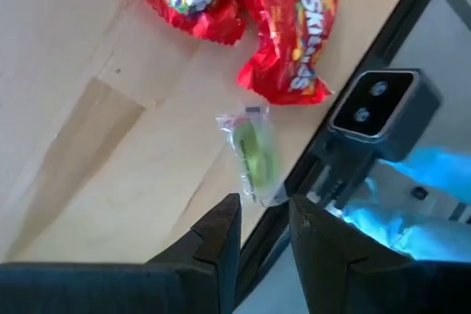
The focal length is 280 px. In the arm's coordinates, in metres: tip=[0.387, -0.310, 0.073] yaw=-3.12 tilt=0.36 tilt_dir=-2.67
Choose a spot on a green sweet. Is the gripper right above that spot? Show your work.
Green sweet: pixel (255, 160)
Where the gripper would land: (218, 167)
Offset right in the image ≈ 0.024 m
Offset up in the image ≈ 0.003 m
Image right, in the arm's axes = (cos(yaw), sin(yaw)) = (cos(-3.12), sin(-3.12)) = (-1.000, -0.022)
Image up, in the arm's axes = (-sin(yaw), cos(yaw)) = (0.022, -1.000)
Move = offset right · image right + offset up · image up = 0.024 · (-1.000, -0.022) + 0.003 · (0.022, -1.000) = (-0.024, -0.004) m
Target = tip + move = (0.387, -0.310) + (-0.024, -0.004) = (0.363, -0.314) m
Distance to move = √((-0.024)² + (-0.004)²) = 0.024 m
Lined up (within 0.02 m)? 0.024 ≥ 0.02, so no
